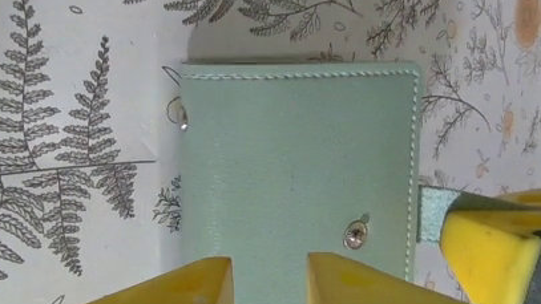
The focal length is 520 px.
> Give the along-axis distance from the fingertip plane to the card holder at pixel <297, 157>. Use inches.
roughly 2.2in
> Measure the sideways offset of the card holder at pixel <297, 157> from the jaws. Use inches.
right: 0.3in
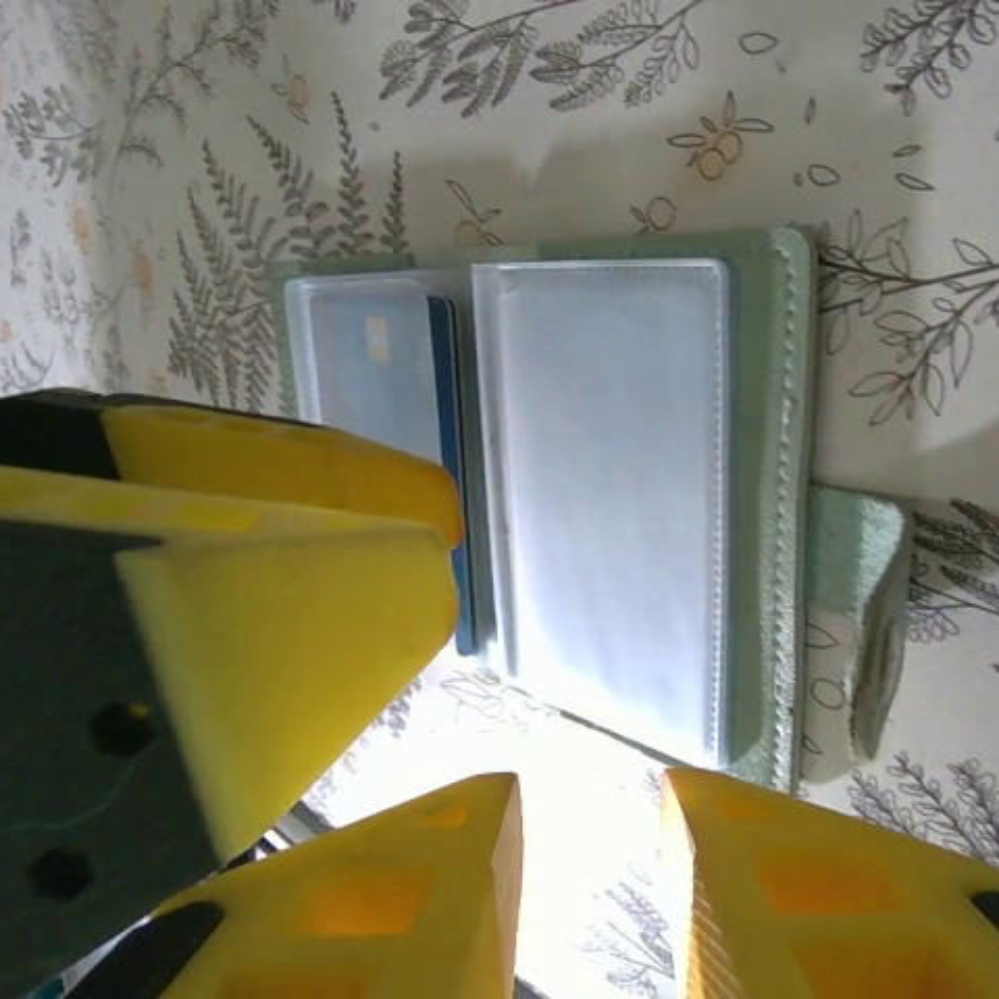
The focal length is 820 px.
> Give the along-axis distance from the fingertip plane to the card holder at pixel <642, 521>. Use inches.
roughly 2.7in
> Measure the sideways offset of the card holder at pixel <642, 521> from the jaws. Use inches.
right: 0.4in
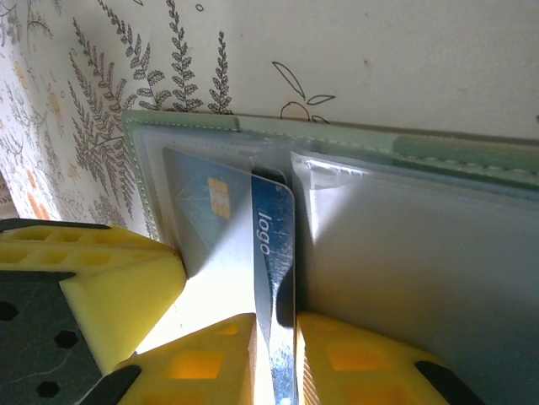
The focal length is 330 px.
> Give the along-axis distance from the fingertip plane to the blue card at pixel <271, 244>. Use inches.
roughly 0.4in
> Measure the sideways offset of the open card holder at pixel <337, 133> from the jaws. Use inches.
right: 0.5in
